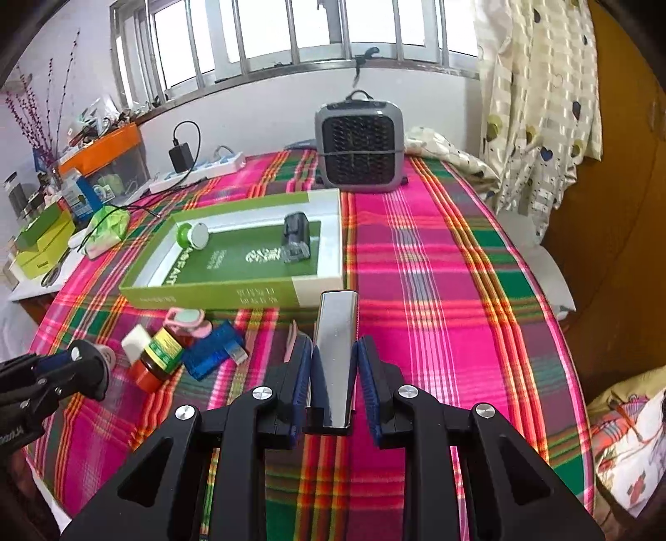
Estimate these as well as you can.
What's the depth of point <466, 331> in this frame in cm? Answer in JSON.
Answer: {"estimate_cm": 17.9}
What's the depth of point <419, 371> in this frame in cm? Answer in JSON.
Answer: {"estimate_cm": 16.3}
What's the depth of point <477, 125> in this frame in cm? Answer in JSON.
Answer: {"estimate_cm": 57.9}
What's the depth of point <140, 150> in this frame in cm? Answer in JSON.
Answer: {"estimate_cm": 56.5}
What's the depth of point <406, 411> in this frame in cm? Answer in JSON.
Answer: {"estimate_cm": 7.0}
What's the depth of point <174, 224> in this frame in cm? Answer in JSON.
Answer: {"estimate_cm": 30.9}
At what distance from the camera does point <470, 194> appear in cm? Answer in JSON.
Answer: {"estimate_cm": 33.5}
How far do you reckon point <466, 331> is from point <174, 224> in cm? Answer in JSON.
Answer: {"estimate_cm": 37.3}
